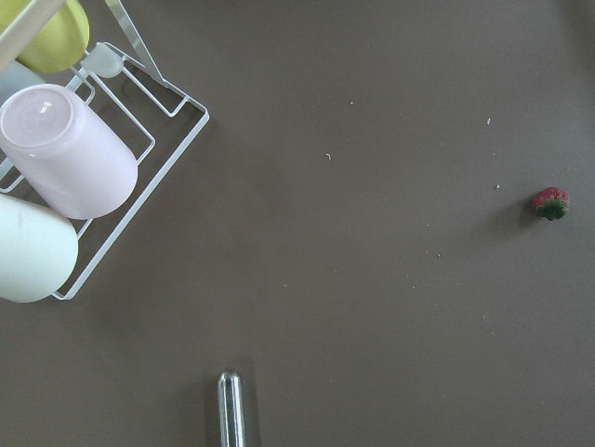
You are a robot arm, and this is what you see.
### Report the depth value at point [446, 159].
44.8 centimetres

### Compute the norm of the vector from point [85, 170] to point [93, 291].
16.2 centimetres

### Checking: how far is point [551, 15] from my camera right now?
48.1 centimetres

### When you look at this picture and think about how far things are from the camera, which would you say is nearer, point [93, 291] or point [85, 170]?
point [85, 170]

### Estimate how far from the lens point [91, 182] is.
30.1 centimetres

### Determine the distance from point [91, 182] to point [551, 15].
50.8 centimetres

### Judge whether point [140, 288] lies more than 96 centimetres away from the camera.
no

